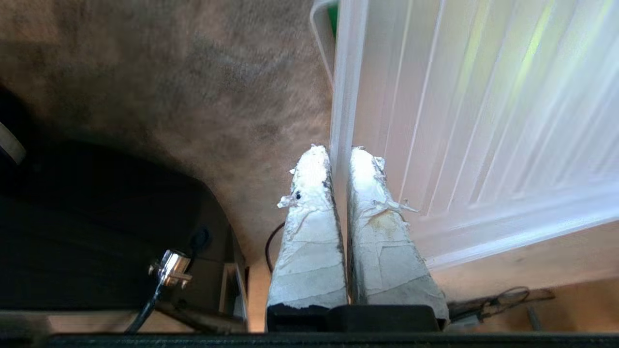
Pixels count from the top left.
> Is distance camera to point (x=311, y=65) smaller than 70 cm?
yes
> Which has more distance from the camera: point (x=298, y=33) or point (x=274, y=169)?
Point (x=274, y=169) is more distant.
> Depth estimate for point (x=161, y=136), please. (Unit: cm) No need to be exact.
It's 43 cm away.
> How far back from the lens is point (x=31, y=302), in cm? No need to be exact.
Point (x=31, y=302) sits about 23 cm away.
> How far would I have to move to get from point (x=31, y=302) to point (x=182, y=99) in a straight line, in cm? No need to be exact.
Close to 25 cm.
